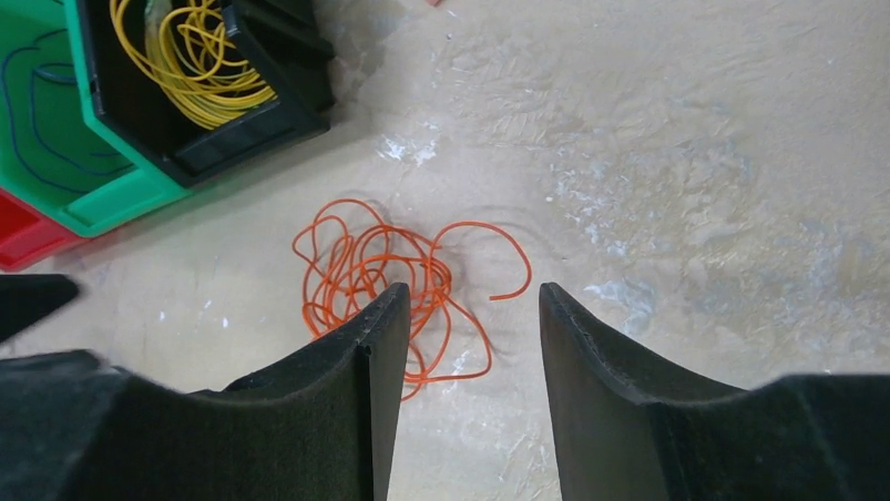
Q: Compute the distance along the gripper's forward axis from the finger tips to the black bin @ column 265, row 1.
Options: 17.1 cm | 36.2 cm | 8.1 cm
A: 17.1 cm
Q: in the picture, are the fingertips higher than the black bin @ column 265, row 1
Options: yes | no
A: no
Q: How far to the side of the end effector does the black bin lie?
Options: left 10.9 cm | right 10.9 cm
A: left 10.9 cm
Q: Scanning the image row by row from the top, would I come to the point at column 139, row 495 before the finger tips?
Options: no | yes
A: no
